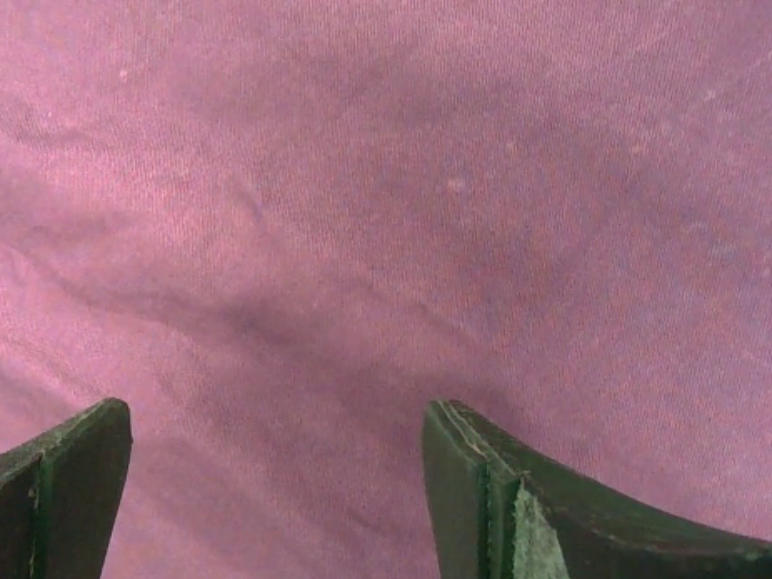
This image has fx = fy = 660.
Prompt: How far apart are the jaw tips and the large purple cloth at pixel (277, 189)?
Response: roughly 64 mm

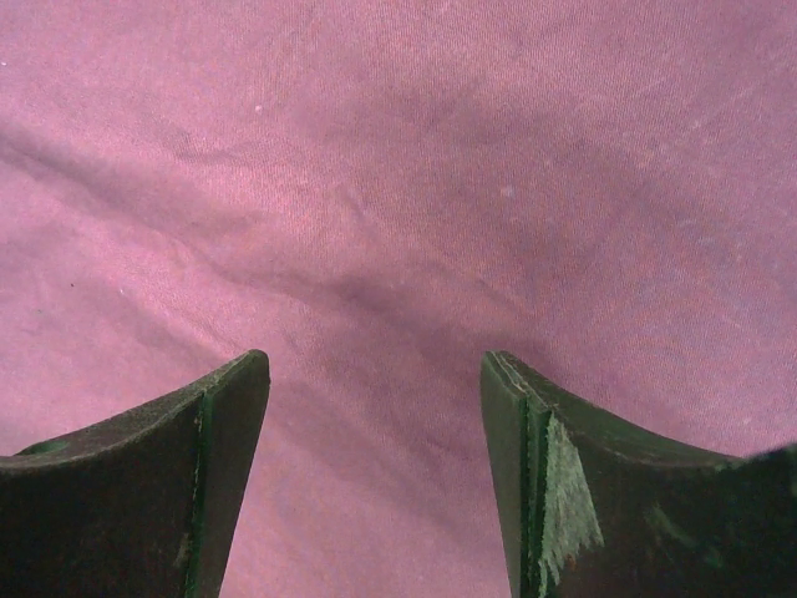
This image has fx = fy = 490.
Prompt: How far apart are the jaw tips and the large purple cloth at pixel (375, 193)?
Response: roughly 64 mm

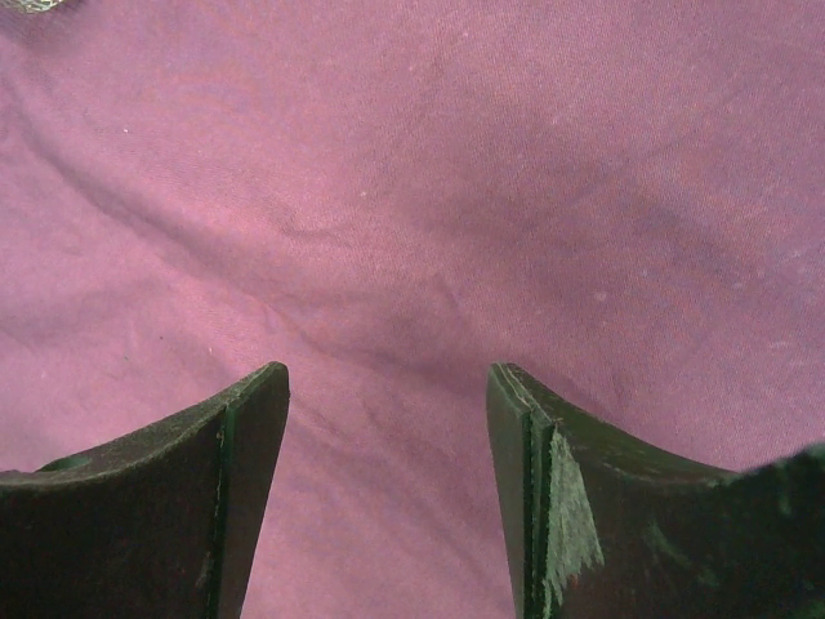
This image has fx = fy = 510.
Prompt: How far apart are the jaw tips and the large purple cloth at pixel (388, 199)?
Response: roughly 77 mm

